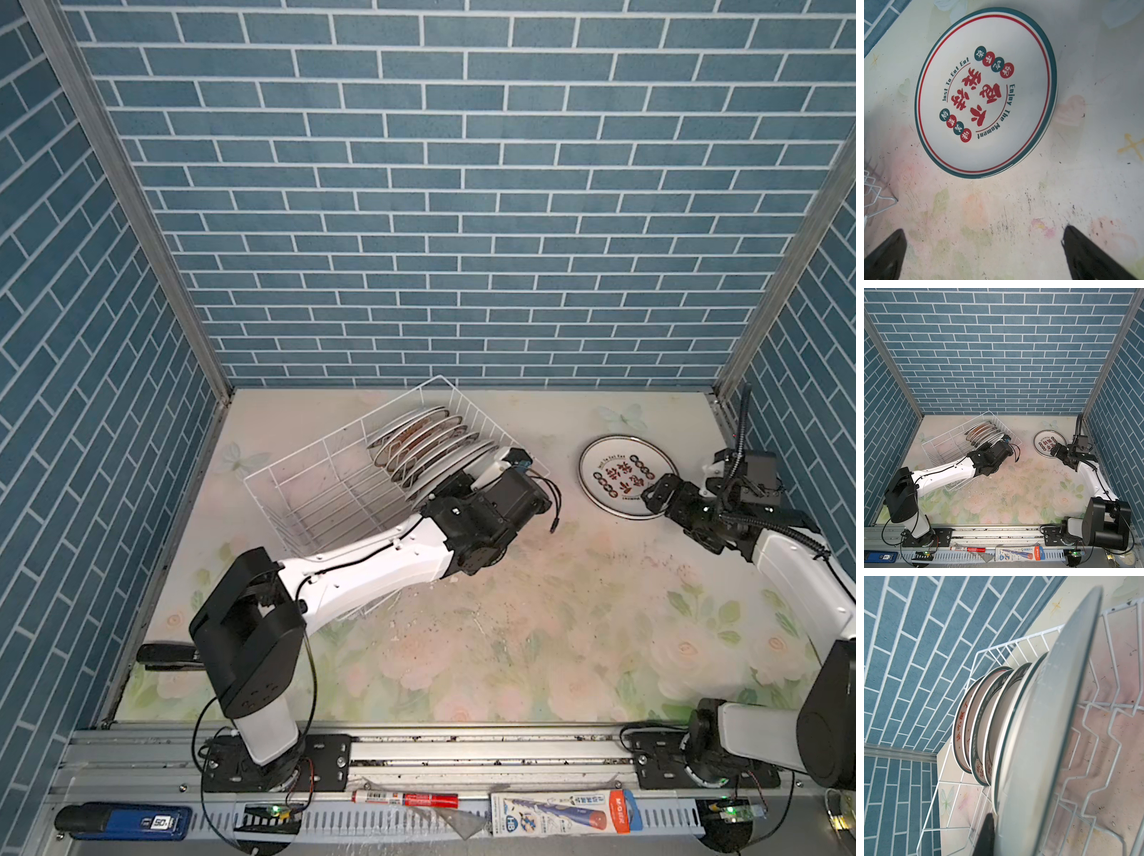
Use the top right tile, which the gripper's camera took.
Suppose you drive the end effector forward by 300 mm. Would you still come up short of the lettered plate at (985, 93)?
no
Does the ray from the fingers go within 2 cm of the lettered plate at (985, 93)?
no
